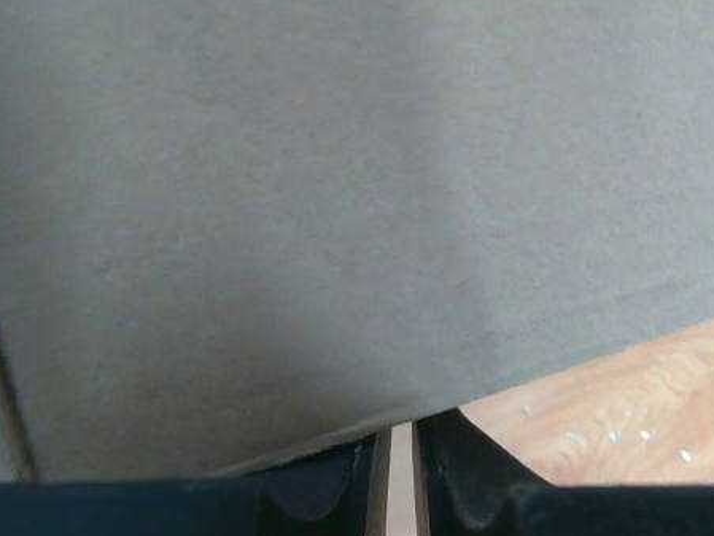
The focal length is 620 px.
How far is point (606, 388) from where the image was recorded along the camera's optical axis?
18.2 cm

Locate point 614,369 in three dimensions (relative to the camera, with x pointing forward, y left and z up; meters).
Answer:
(0.183, -0.079, -0.031)

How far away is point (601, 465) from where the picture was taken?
18.2cm

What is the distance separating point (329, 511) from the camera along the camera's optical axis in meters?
0.066

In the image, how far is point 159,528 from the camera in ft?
0.109

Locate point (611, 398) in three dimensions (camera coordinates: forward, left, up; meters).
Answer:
(0.183, -0.078, -0.040)

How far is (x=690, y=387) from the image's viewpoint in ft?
0.643

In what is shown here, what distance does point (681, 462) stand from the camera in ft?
0.639

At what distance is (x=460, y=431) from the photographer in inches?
3.87

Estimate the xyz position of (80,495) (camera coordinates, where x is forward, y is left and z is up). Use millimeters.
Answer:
(35, 15, -13)

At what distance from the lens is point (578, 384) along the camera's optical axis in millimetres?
177

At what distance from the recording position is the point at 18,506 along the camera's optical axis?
0.113ft
